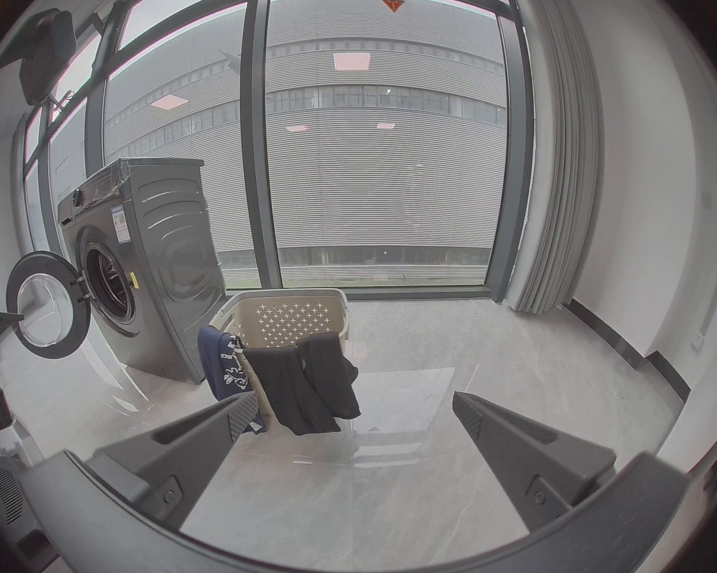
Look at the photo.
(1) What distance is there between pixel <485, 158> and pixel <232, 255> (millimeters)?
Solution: roughly 1701 millimeters
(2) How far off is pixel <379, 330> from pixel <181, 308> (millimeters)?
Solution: Around 887 millimeters, point to point.
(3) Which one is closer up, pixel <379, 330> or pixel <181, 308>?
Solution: Pixel <181, 308> is nearer the lens.
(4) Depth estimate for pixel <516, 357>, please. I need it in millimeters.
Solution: Pixel <516, 357> sits about 845 millimeters away.
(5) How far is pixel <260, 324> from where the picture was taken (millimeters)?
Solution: 709 millimeters from the camera.
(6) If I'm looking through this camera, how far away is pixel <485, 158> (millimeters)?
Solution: I'd say 1039 millimeters.
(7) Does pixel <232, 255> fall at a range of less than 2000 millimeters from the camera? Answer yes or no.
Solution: Yes.
